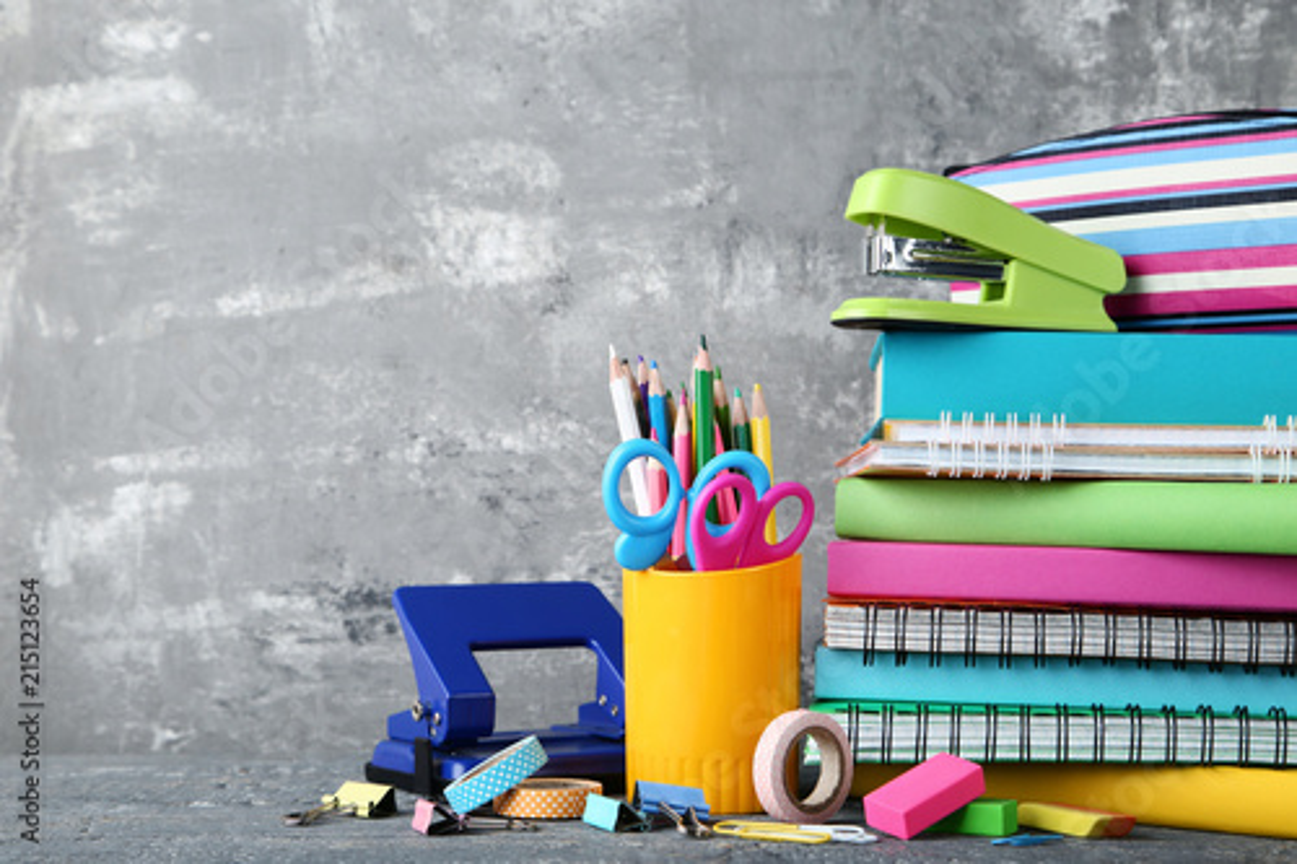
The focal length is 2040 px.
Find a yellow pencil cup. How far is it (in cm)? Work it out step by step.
Location: (709, 675)
Edge pixels: (686, 784), (730, 572)
Apparent size = √((730 - 686)² + (784 - 572)²) = 217 px
Actual size ≈ 9.2 cm
Distance = focal length × actual size / apparent size = 2040 × 9.2 / 217 = 86.5 cm
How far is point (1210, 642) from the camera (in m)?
0.844
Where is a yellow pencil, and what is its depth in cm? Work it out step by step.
Location: (763, 447)
Edge pixels: (756, 385), (774, 540)
Apparent size = √((774 - 756)² + (540 - 385)²) = 156 px
Actual size ≈ 7.0 cm
Distance = focal length × actual size / apparent size = 2040 × 7.0 / 156 = 91.5 cm
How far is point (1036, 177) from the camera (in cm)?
93.9
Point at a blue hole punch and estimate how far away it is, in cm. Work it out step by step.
Location: (470, 696)
Edge pixels: (387, 720), (621, 642)
Apparent size = √((621 - 387)² + (720 - 642)²) = 247 px
Actual size ≈ 11.2 cm
Distance = focal length × actual size / apparent size = 2040 × 11.2 / 247 = 92.5 cm
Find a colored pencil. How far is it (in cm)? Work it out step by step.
Location: (626, 426)
Edge pixels: (610, 346), (644, 515)
Apparent size = √((644 - 610)² + (515 - 346)²) = 172 px
Actual size ≈ 7.6 cm
Distance = focal length × actual size / apparent size = 2040 × 7.6 / 172 = 90.1 cm
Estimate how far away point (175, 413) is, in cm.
123.0
